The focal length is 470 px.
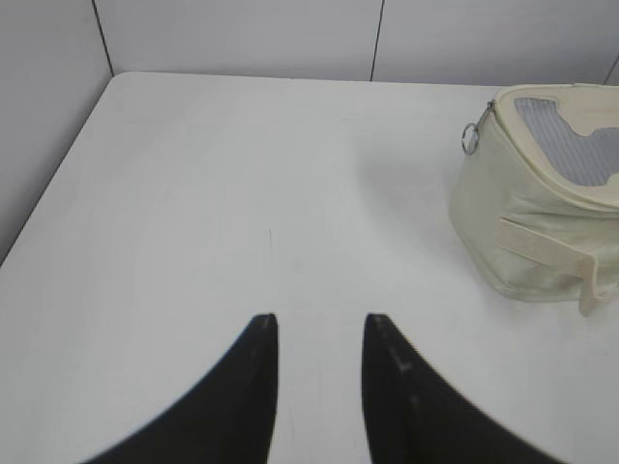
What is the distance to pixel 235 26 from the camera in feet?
2.268

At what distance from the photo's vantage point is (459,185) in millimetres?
493

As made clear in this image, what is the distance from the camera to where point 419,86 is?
72.7 cm

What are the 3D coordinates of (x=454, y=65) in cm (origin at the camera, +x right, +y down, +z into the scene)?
(23.0, -24.1, 76.2)

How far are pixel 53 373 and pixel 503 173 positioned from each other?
39.8 cm

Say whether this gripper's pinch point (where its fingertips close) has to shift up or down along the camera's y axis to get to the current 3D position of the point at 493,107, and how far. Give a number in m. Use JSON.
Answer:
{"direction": "up", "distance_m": 0.131}

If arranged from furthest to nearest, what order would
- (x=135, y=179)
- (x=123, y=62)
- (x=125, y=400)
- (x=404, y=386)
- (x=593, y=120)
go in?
(x=123, y=62)
(x=135, y=179)
(x=593, y=120)
(x=125, y=400)
(x=404, y=386)

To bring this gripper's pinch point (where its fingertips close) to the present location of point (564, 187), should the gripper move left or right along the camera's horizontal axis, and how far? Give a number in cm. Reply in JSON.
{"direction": "right", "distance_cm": 18.4}

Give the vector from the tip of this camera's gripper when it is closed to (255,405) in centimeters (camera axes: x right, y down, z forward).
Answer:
(-1.2, -0.1, -3.4)

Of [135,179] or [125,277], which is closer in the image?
[125,277]

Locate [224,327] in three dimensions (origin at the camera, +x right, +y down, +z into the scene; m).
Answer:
(-0.073, 0.096, 0.413)

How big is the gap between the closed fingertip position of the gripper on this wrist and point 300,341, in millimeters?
296

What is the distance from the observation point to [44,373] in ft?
1.238

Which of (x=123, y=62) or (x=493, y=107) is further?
(x=123, y=62)

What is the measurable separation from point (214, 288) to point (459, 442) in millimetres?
391

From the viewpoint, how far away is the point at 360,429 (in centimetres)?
35.7

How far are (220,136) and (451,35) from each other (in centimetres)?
39.0

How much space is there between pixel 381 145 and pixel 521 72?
0.333 metres

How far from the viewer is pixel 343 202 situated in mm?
533

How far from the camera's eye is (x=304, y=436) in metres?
0.352

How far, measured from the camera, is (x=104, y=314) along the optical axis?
16.43 inches

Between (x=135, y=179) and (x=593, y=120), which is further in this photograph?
(x=135, y=179)

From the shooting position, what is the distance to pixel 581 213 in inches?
14.14

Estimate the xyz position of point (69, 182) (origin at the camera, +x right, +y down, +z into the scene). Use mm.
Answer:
(-269, -38, 537)

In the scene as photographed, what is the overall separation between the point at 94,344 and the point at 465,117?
542 millimetres

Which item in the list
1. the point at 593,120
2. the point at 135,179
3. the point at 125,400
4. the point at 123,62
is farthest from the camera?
the point at 123,62

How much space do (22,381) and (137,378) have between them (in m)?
0.087
